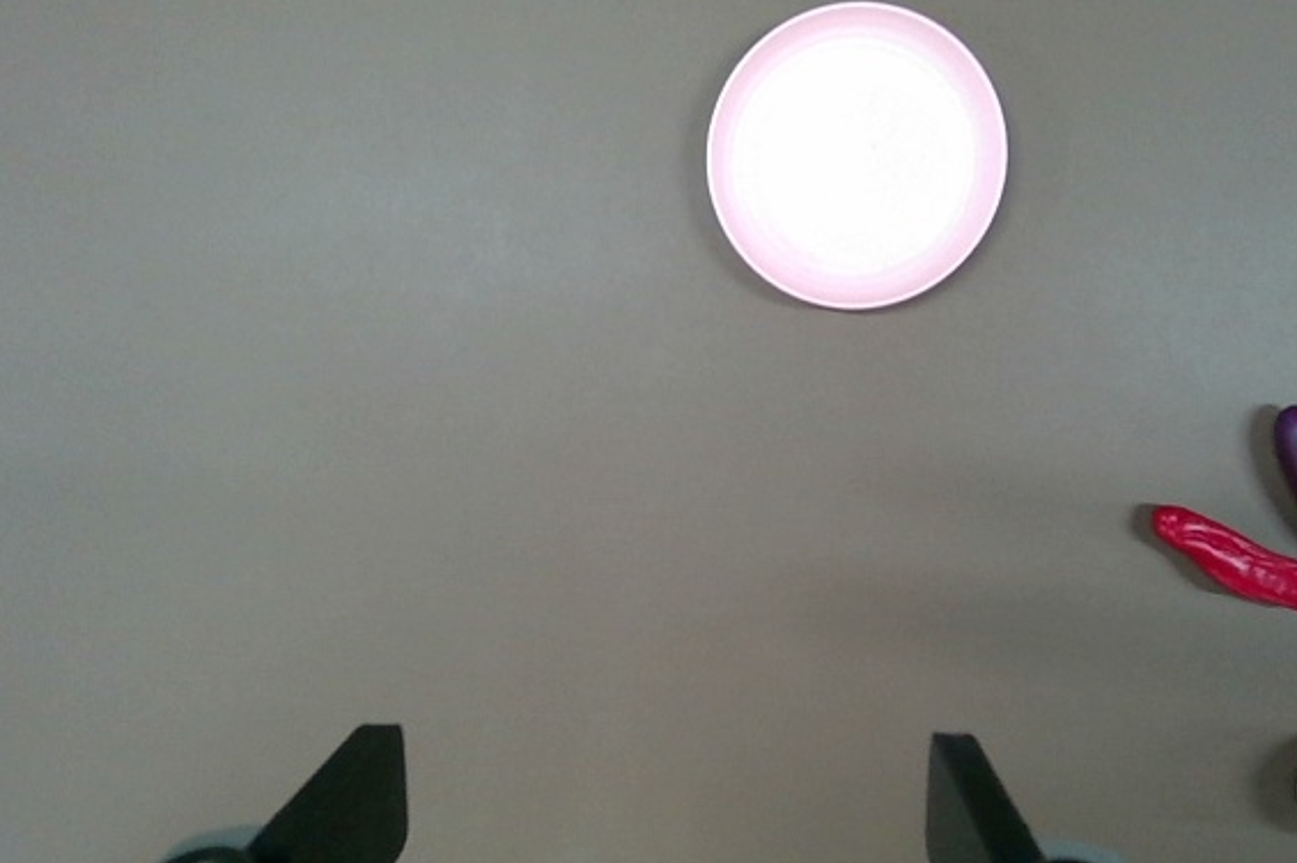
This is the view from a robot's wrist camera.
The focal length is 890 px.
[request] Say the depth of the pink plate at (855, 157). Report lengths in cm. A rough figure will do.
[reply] 60 cm
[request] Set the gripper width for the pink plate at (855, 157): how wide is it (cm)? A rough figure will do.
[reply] 20 cm
